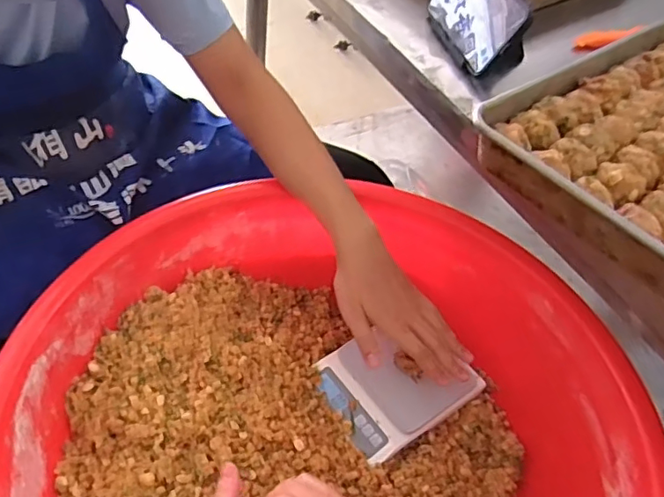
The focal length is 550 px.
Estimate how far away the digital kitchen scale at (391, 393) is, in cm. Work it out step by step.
Edge pixels: (356, 447), (469, 367)
True span ≈ 17.7 cm
Apparent span = √((469 - 356)² + (447 - 367)²) = 138 px
Depth = focal length · true span / apparent span = 550 · 17.7 / 138 = 70.5 cm
